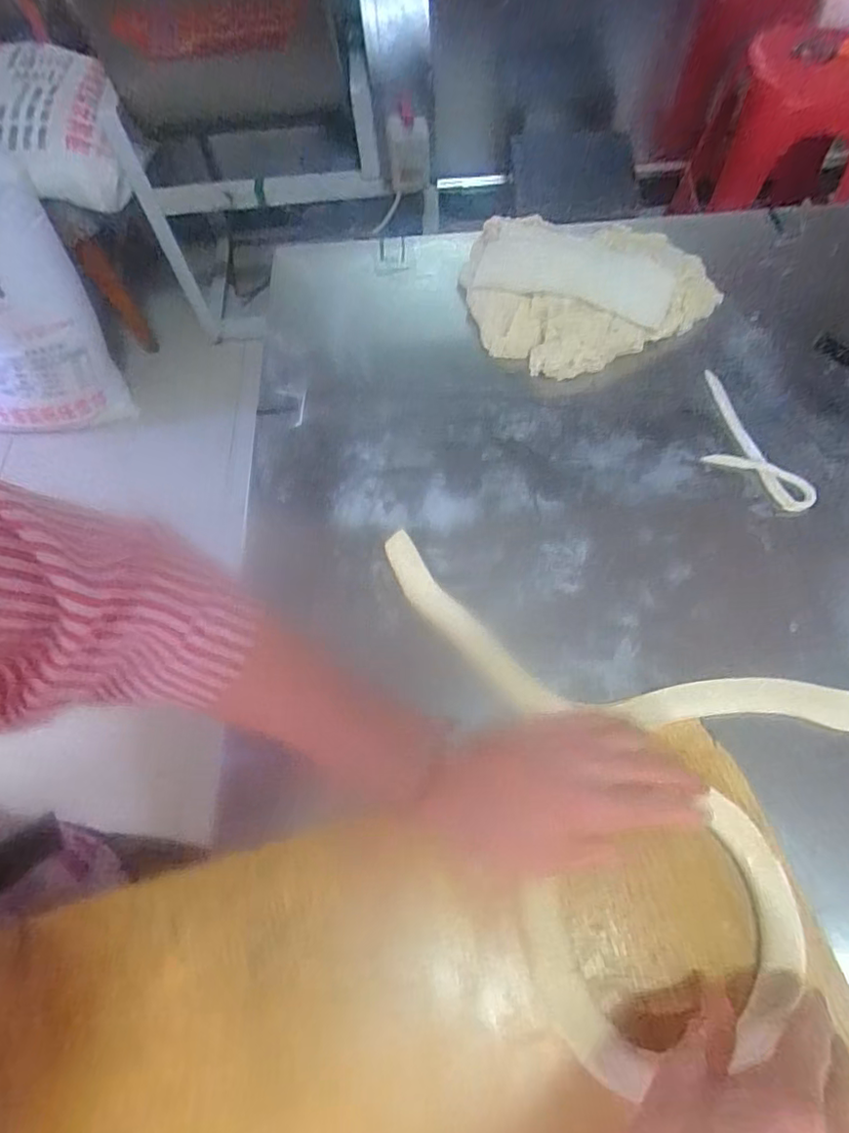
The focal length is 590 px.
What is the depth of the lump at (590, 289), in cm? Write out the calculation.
Edge pixels: (458, 277), (717, 307)
Real span ≈ 24.0 cm
Span in the image = √((717 - 458)² + (307 - 277)²) = 261 px
Distance = focal length × real span / span in the image = 590 × 24.0 / 261 = 54.3 cm
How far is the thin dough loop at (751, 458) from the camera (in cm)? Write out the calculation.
Edge pixels: (703, 374), (816, 503)
Real span ≈ 14.4 cm
Span in the image = √((816 - 703)² + (503 - 374)²) = 171 px
Distance = focal length × real span / span in the image = 590 × 14.4 / 171 = 49.7 cm
